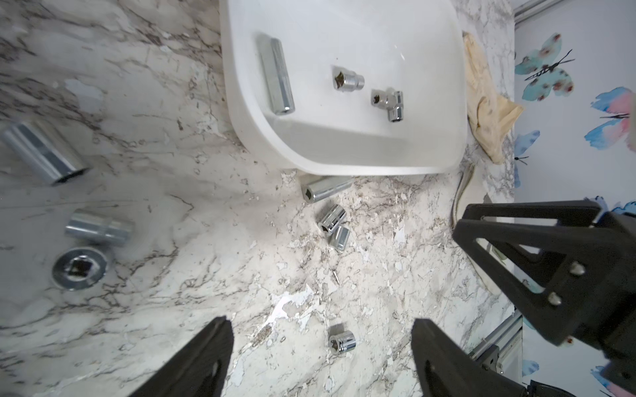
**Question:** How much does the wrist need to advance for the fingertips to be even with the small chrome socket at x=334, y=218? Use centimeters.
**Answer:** Looks like 11.3cm.

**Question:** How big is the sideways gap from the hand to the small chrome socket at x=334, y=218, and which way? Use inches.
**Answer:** Just about 0.5in right.

